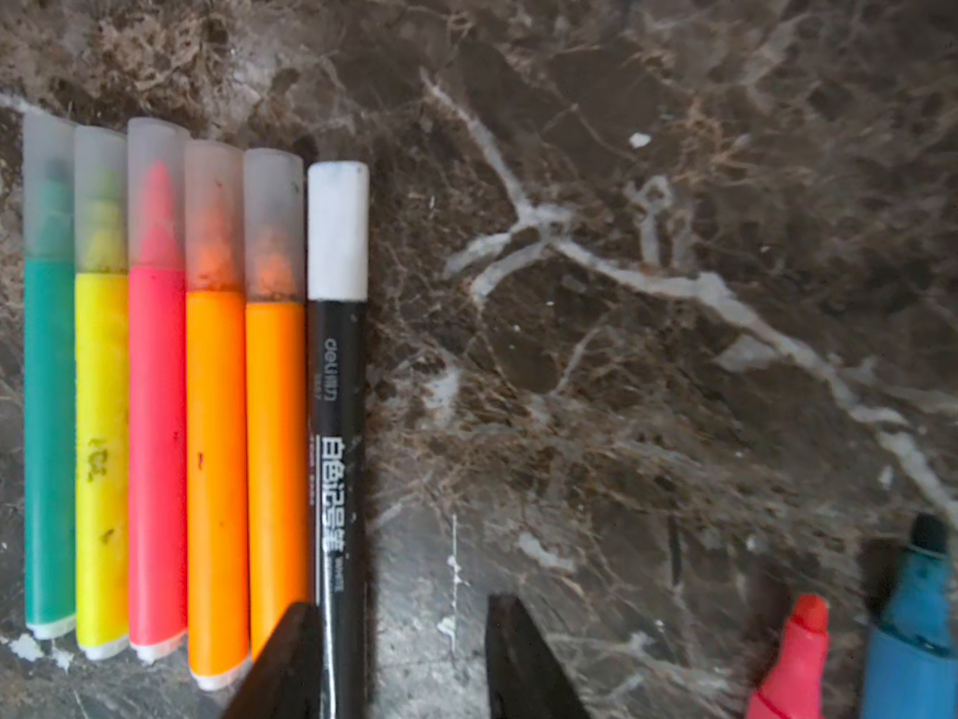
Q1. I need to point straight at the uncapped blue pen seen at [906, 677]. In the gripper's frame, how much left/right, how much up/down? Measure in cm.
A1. Go 11.1 centimeters to the right and 2.7 centimeters down.

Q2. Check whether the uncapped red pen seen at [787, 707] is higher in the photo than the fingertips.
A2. No.

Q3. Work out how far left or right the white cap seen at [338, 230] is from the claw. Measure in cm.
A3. 1.7 centimeters to the left, roughly.

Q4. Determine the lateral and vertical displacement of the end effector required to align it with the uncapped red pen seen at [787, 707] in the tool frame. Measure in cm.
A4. The in-plane displacement from the gripper axis to the uncapped red pen seen at [787, 707] amounts to 8.7 centimeters to the right and 3.7 centimeters down.

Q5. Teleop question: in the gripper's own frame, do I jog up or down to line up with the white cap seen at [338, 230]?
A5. For pointing at the white cap seen at [338, 230], the required vertical shift in the gripper's frame is up.

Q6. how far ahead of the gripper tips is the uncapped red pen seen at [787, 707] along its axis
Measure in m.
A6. Still 0.009 meters.

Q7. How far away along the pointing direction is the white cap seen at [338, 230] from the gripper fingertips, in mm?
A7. Approx. 63 millimeters.

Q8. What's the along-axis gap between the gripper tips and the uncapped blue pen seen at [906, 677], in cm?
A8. Still 1.0 centimeters.

